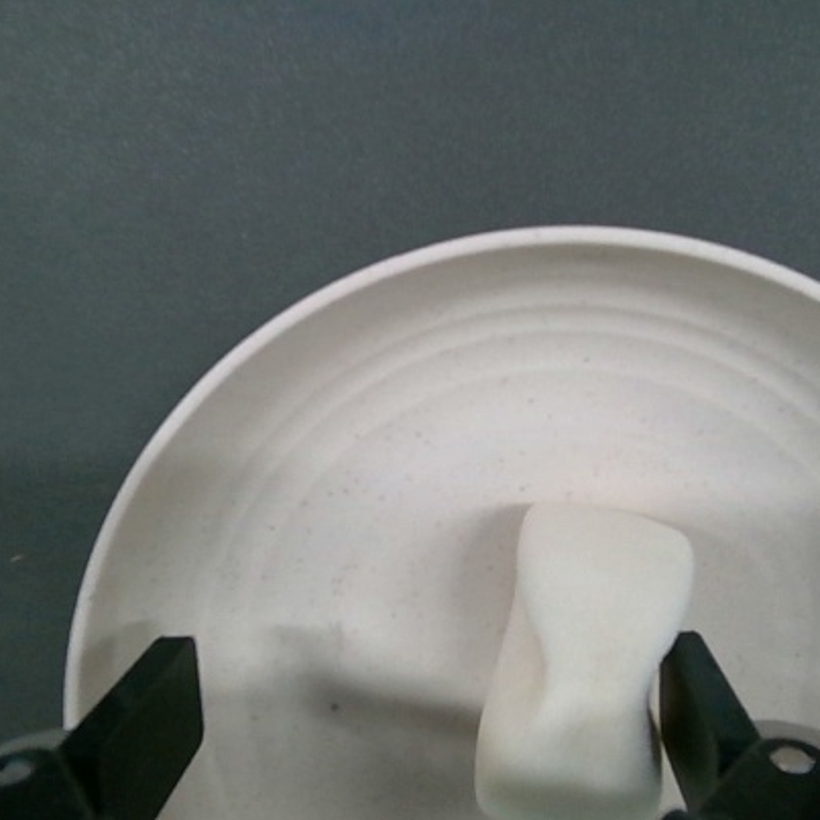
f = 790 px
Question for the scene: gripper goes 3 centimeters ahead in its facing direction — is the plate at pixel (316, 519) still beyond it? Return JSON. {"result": false}
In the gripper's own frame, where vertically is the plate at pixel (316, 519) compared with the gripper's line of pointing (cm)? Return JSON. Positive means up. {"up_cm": 3.2}
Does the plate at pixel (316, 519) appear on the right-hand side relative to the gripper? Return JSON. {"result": false}
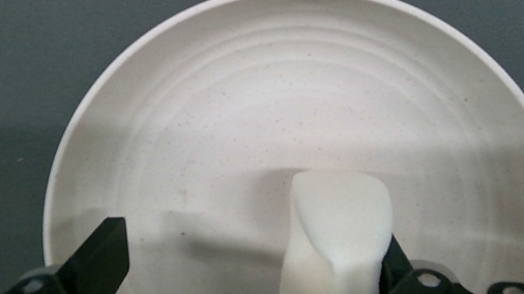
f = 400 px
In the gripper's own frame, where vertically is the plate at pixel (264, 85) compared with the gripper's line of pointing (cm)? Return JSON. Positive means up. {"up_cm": 6.4}
